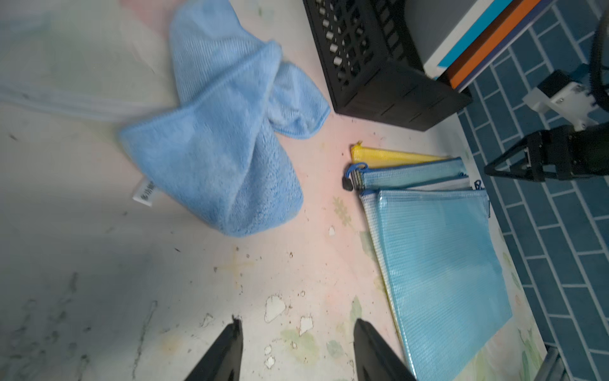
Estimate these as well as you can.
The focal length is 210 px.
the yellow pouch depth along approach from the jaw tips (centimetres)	24.6
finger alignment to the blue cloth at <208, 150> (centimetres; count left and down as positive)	7.1, -4.7
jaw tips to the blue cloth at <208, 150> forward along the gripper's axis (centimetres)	10.5
